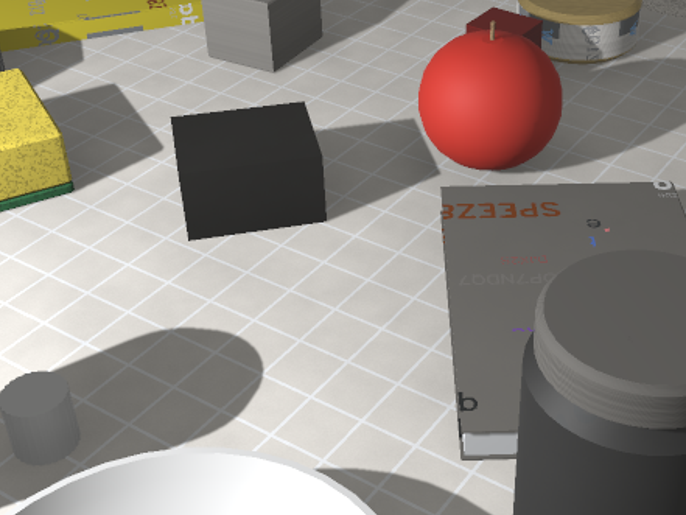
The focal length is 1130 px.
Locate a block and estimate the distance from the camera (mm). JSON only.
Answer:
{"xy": [262, 14], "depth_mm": 732}

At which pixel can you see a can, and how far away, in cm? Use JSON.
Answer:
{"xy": [582, 14], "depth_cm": 73.0}

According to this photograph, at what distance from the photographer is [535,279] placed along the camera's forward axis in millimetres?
535

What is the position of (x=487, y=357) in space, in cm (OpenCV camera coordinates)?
(6.3, 4.4, 49.2)

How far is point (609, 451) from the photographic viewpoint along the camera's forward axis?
288mm

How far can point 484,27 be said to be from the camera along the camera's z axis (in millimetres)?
697

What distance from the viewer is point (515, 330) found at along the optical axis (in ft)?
1.657

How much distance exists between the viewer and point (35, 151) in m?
0.622

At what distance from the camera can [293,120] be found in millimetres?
618

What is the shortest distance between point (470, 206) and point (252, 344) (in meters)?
0.139

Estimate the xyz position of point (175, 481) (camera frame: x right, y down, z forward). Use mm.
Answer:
(-63, 84, 432)

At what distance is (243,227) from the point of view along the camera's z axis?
604mm

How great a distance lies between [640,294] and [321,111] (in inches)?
16.86

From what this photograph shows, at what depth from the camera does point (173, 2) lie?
81.6 cm
